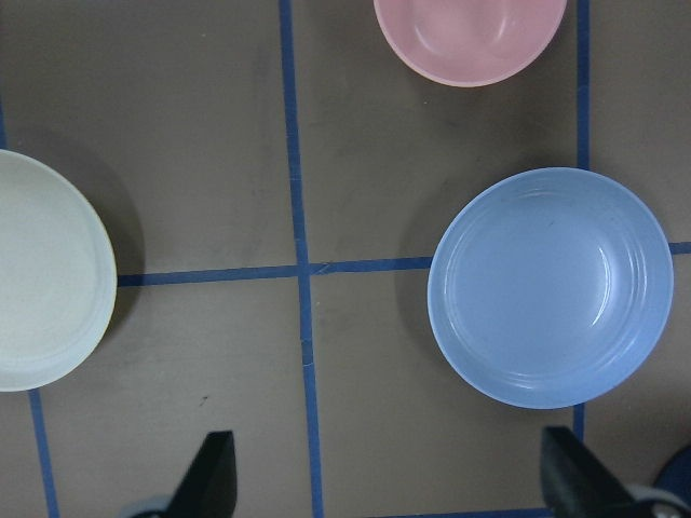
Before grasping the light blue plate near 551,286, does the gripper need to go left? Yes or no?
No.

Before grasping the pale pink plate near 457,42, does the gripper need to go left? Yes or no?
No.

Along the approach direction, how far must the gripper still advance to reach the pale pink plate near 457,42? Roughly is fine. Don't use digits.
Twenty-six centimetres.

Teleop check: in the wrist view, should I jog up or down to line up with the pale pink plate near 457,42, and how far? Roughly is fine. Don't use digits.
Twenty centimetres up.

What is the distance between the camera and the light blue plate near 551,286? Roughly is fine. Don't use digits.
Forty-three centimetres.

